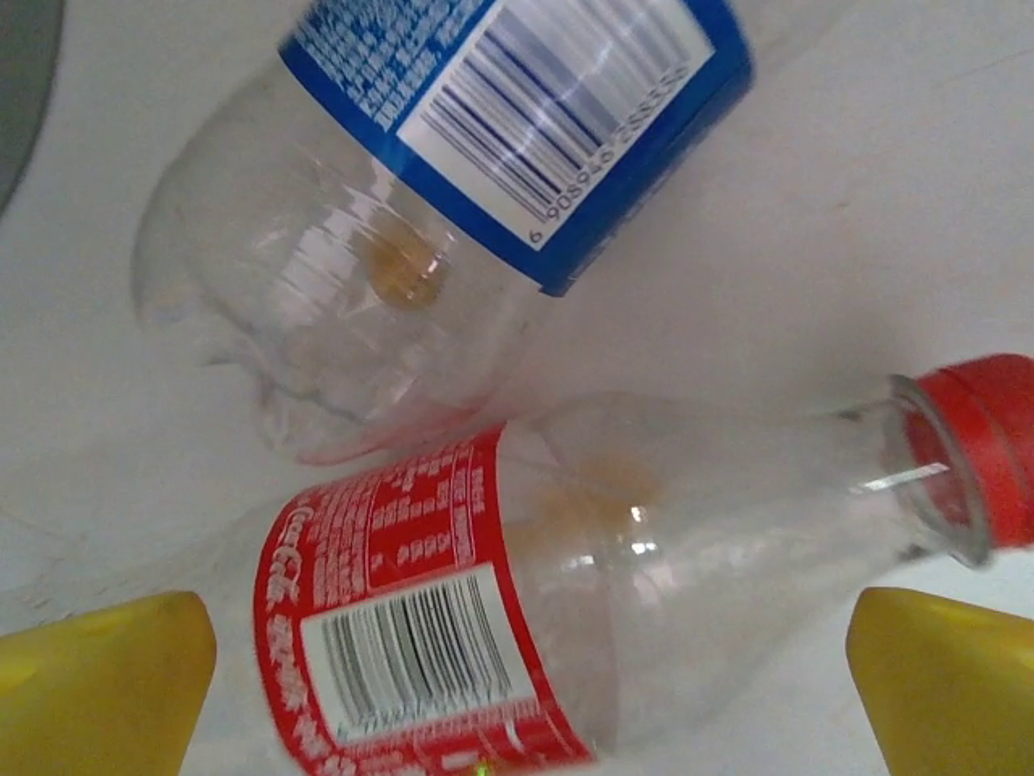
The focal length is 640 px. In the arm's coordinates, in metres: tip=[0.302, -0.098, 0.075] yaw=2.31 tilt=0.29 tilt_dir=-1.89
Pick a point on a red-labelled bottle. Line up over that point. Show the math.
Red-labelled bottle: pixel (469, 631)
Going straight down, the gripper lands at: (528, 623)
Gap right in the picture ~ -0.009 m
Gap up in the picture ~ 0.001 m
Picture right, in the arm's axes = (cos(yaw), sin(yaw)) = (cos(2.31), sin(2.31)) = (-0.674, 0.739)
Picture up, in the arm's axes = (-sin(yaw), cos(yaw)) = (-0.739, -0.674)
Move = gap right * picture right + gap up * picture up = -0.009 * (-0.674, 0.739) + 0.001 * (-0.739, -0.674) = (0.005, -0.007) m
Target = tip + move = (0.302, -0.098) + (0.005, -0.007) = (0.307, -0.105) m
Length of the move = sqrt(0.005**2 + (-0.007)**2) = 0.009 m
Lined up already (within 0.02 m)? 0.009 < 0.02, so yes
